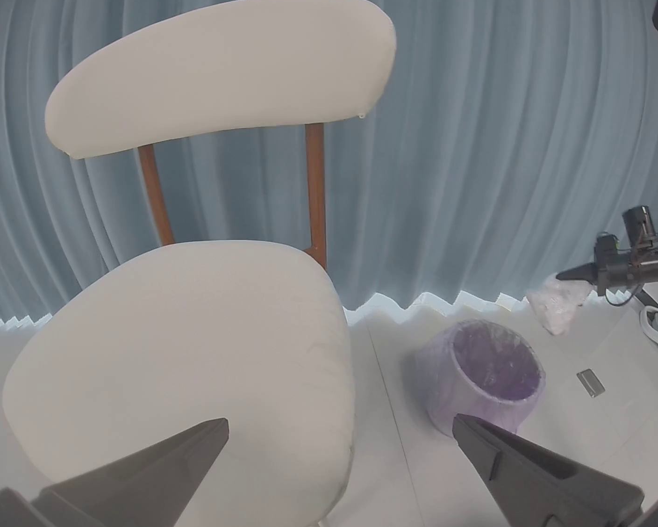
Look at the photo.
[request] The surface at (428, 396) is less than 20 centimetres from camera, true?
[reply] No
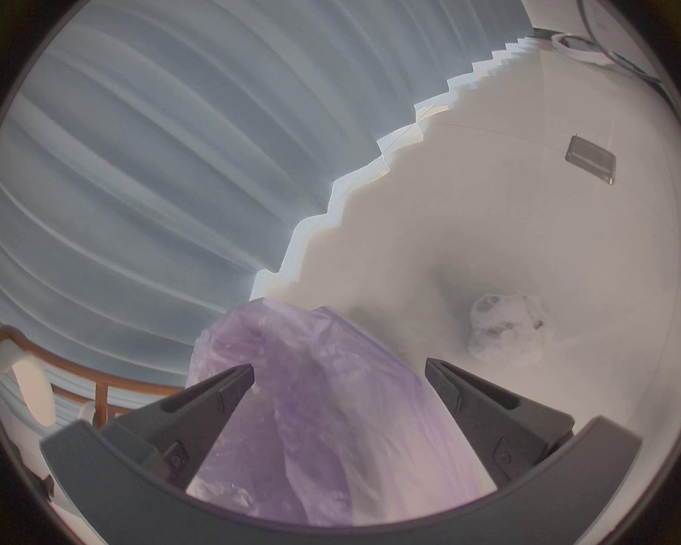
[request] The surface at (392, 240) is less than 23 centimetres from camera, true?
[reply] No
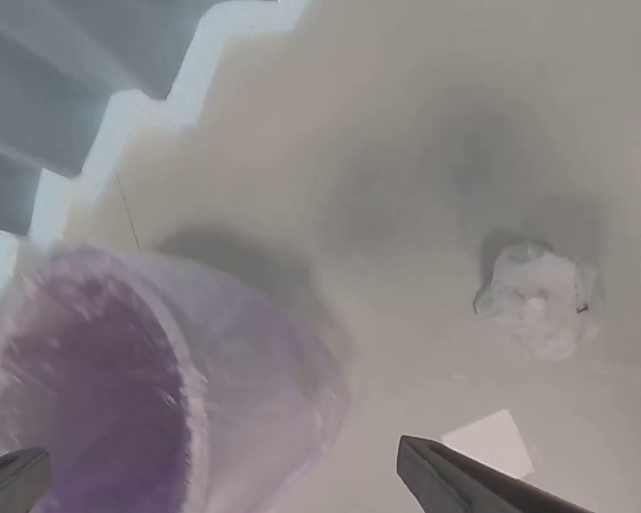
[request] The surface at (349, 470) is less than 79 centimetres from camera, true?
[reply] Yes
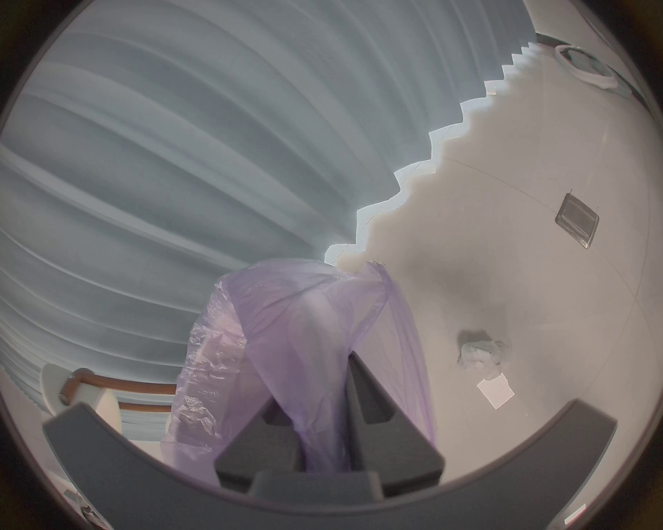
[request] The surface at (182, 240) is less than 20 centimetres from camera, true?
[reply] No
